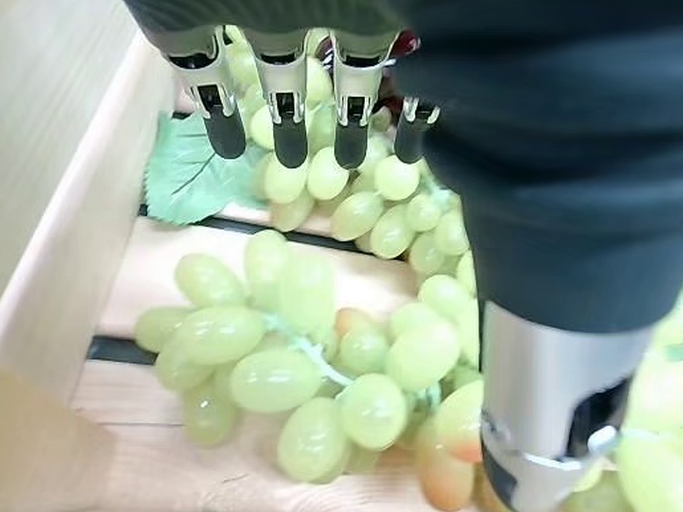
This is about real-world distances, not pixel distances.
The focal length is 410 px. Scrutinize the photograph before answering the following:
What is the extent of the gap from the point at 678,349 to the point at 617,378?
0.22 metres

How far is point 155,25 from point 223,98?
51mm

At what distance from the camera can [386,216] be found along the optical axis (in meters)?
0.23

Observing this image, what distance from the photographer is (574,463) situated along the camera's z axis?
73 mm

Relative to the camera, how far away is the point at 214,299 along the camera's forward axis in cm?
17.4

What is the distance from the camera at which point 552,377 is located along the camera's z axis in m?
0.06

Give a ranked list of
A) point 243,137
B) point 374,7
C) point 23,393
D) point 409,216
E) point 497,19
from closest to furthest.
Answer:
point 497,19, point 374,7, point 23,393, point 243,137, point 409,216

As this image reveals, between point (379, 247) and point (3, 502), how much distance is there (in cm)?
18.6

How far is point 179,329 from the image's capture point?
0.559 feet

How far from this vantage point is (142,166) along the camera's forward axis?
230 millimetres

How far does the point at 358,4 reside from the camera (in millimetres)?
72

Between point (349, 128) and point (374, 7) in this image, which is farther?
point (349, 128)

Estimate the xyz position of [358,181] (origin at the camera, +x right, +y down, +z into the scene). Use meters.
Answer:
(0.010, -0.043, 0.243)

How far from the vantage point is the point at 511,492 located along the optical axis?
0.08 meters

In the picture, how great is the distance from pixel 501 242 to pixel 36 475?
0.16 meters

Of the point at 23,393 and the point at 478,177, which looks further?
the point at 23,393

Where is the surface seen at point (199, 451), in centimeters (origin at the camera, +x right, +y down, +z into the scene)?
(-6.1, 8.4, 17.6)

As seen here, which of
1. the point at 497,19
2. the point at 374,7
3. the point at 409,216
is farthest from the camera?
the point at 409,216

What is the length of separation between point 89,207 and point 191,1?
0.407ft

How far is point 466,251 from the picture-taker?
215 mm

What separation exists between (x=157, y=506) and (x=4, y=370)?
84 millimetres

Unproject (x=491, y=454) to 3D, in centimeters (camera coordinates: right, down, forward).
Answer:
(3.0, 4.0, 8.2)
